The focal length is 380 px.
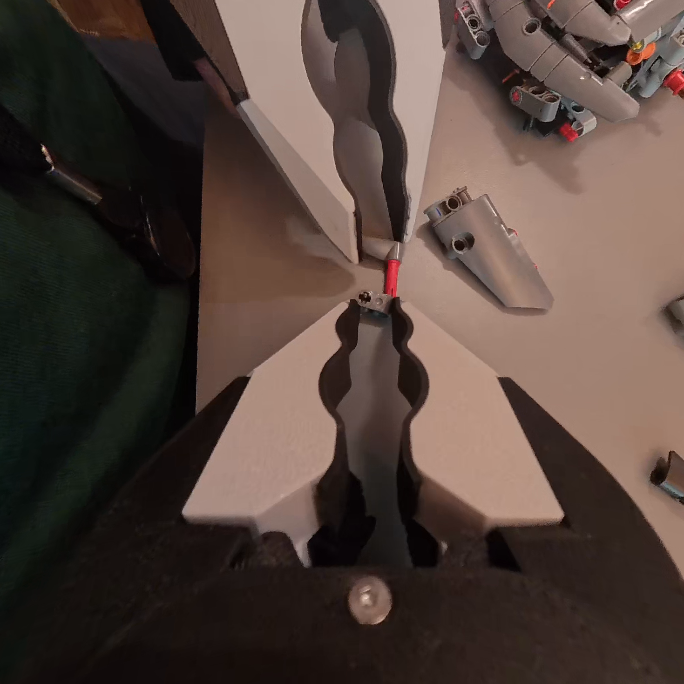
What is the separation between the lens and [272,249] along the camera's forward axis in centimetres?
16.4

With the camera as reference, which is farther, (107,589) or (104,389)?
(104,389)

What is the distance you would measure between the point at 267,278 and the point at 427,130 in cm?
8.4

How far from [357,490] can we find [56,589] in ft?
0.29

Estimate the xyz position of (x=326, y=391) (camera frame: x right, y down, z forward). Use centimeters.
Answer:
(-0.3, 1.2, 9.3)

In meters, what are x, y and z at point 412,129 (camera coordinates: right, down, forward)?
(0.025, -0.073, 0.126)

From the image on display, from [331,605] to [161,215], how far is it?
0.14 meters

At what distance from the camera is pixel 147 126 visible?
0.17 metres

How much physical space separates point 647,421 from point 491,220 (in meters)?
0.10

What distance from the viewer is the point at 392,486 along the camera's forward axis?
139 millimetres

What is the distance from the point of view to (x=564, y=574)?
0.05 metres

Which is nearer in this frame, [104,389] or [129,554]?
[129,554]

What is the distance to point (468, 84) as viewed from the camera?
18.0 centimetres

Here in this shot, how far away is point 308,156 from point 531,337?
0.11m

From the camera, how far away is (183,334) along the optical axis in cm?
15.1

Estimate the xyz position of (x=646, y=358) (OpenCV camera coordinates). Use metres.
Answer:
(0.126, 0.007, 0.144)

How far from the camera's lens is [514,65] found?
17.4 centimetres

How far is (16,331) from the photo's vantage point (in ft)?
0.31

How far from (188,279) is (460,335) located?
0.12m

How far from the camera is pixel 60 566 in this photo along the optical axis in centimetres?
10.7
